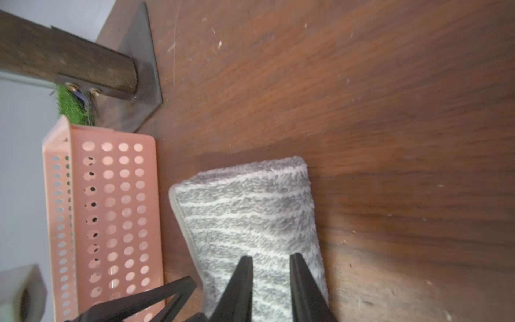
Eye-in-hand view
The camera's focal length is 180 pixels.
fingertip-to-cloth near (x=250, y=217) distance	0.03 meters.
the pink basket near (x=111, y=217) lateral side relative to the gripper	Left.
fingertip plane to the pink basket	0.09 meters.
